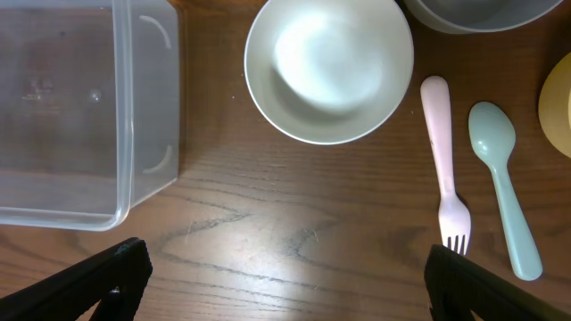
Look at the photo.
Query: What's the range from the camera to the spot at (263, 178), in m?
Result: 0.269
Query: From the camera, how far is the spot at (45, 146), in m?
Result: 0.290
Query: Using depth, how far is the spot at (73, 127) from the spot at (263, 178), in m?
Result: 0.196
